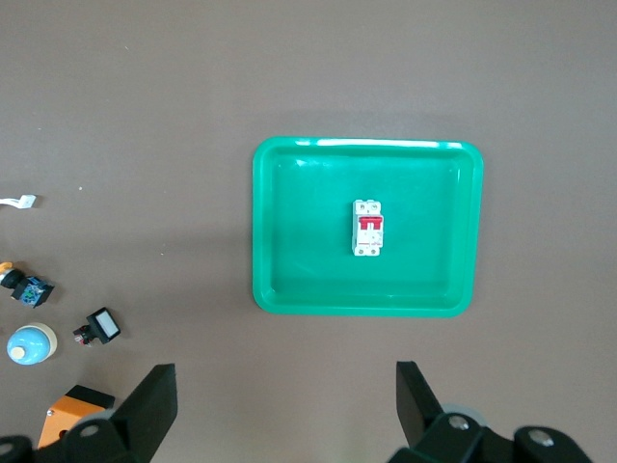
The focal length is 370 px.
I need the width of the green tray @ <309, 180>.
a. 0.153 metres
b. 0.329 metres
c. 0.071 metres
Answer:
b
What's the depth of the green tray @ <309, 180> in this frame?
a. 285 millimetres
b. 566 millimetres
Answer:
b
